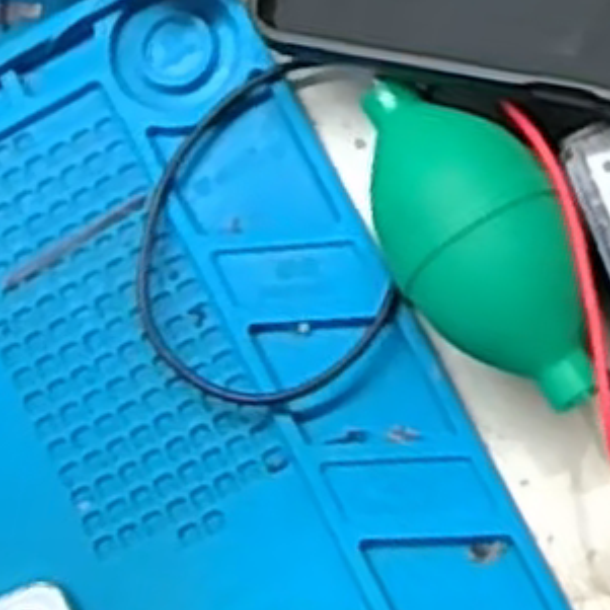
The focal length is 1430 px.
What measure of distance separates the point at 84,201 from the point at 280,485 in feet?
0.35

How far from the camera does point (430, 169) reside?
0.39 metres

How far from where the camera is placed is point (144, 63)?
17.42 inches

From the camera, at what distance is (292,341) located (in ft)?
1.40

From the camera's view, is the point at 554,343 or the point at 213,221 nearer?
the point at 554,343

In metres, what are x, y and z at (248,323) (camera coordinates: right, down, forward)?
(-0.017, 0.006, 0.427)

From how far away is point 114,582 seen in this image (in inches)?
16.75

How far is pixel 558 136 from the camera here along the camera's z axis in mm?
394

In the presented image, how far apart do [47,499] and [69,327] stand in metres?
0.05

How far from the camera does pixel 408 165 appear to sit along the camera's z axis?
15.52 inches

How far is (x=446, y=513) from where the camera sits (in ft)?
1.35

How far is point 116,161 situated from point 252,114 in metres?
0.04

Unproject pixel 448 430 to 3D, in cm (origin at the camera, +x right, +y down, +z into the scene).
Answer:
(4.2, 3.7, 41.4)

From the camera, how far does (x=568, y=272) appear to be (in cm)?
38.0

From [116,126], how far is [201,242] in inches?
1.82

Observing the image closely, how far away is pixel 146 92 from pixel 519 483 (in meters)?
0.16

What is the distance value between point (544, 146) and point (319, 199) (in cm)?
7.4

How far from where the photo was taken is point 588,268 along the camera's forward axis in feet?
1.24

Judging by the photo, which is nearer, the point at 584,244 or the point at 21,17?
the point at 584,244

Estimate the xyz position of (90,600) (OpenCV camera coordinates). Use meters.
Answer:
(-0.065, 0.090, 0.426)
